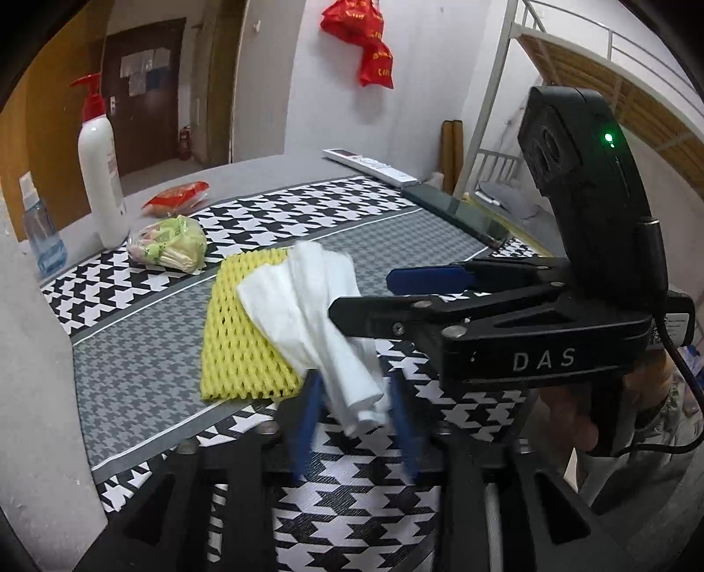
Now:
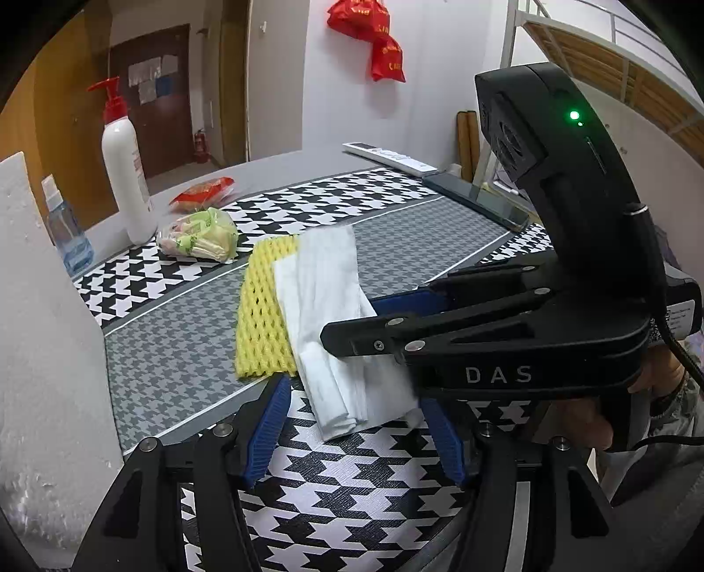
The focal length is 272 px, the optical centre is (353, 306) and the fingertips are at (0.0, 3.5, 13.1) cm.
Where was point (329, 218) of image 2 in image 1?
[302, 228]
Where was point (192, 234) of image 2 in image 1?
[160, 242]
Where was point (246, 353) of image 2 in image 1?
[211, 374]
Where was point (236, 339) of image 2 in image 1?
[201, 359]
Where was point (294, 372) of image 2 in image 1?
[257, 393]
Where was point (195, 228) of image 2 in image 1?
[164, 236]
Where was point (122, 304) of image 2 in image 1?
[90, 312]
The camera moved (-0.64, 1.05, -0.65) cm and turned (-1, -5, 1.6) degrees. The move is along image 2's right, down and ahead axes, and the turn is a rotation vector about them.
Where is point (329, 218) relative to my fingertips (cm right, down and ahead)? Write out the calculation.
In image 1: (302, 228)
Lens distortion: small
With the camera's turn undone = (302, 228) rotated by (1, 5, -1.6) degrees = (324, 225)
Shift in y = 225 - 218 = 7 px, too small to triangulate
Depth ≈ 27.8 cm
Right of the camera ≈ -2.6 cm
Down from the camera ≈ -9.4 cm
From the fingertips = (right, down, depth) - fingertips = (-2.6, -9.4, 27.8) - (0.0, 3.5, 13.1) = (-2.6, -12.9, 14.7) cm
Between the fingers? no
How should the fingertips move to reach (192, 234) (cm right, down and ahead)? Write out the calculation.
In image 1: (160, 242)
Lens distortion: too large to triangulate
Depth ≈ 20.3 cm
Right of the camera ≈ -14.3 cm
Down from the camera ≈ -6.4 cm
From the fingertips = (right, down, depth) - fingertips = (-14.3, -6.4, 20.3) - (0.0, 3.5, 13.1) = (-14.3, -9.9, 7.2) cm
Between the fingers? no
